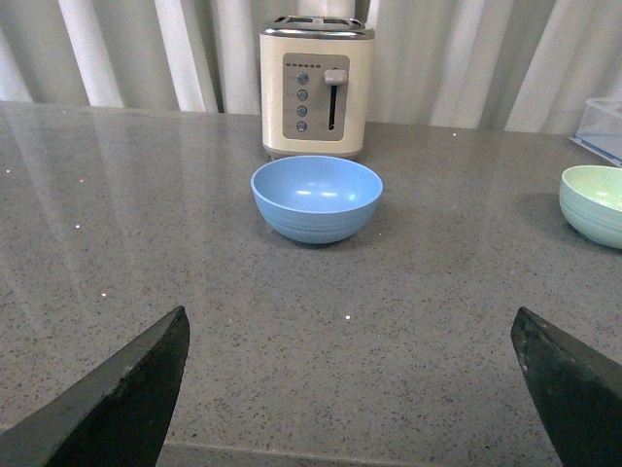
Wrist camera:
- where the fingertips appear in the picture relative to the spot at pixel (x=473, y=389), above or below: above
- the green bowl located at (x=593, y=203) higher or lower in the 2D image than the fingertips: higher
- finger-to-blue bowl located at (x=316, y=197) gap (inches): 15
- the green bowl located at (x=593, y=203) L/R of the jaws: right
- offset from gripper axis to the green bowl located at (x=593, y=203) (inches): 11 right, then 4 down
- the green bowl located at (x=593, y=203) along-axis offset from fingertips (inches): 11
